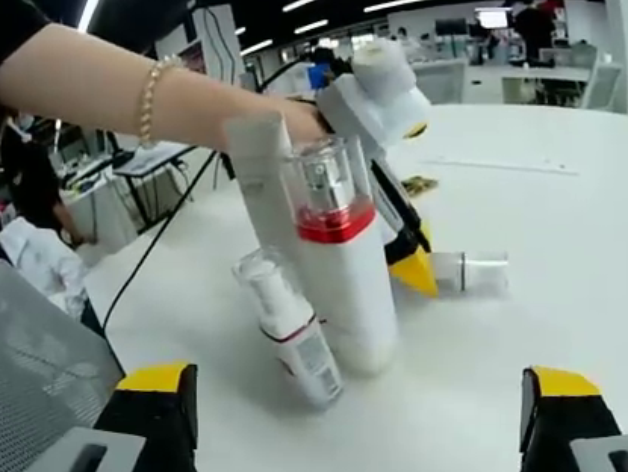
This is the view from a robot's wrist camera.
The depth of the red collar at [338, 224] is 16.1 cm.
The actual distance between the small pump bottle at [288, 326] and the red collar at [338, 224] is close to 5.9 cm.
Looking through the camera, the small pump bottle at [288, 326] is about 16.3 cm away.
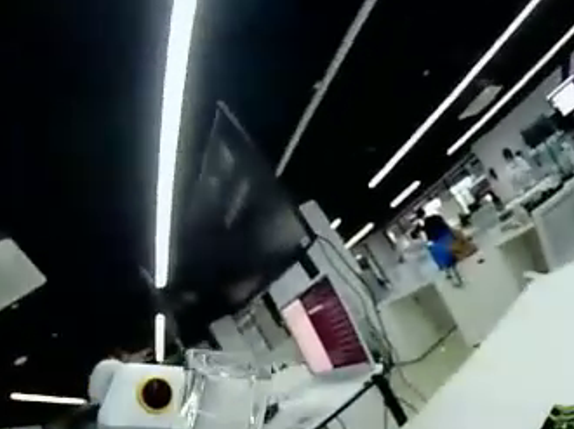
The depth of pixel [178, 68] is 197.3 cm.
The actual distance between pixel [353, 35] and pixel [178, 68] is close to 171.1 cm.
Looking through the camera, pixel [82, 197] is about 273.8 cm away.
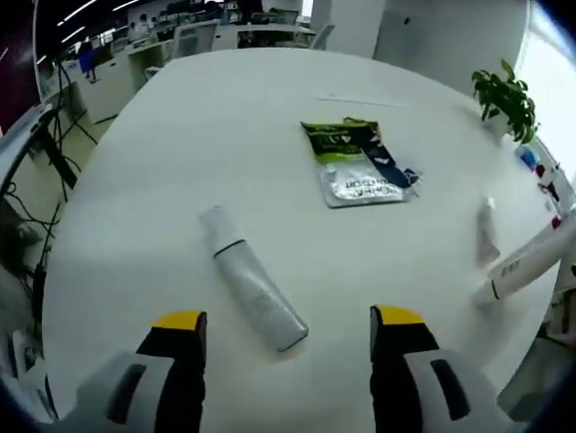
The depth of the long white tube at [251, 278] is 14.2 cm.
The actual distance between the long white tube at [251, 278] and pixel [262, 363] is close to 6.8 cm.
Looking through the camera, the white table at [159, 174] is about 22.8 cm away.
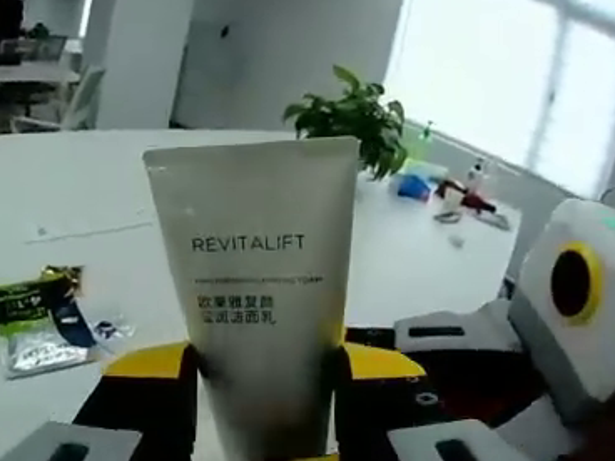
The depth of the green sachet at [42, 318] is 33.5 cm.
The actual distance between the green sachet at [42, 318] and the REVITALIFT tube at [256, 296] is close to 39.4 cm.
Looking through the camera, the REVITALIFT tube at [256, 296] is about 9.8 cm away.
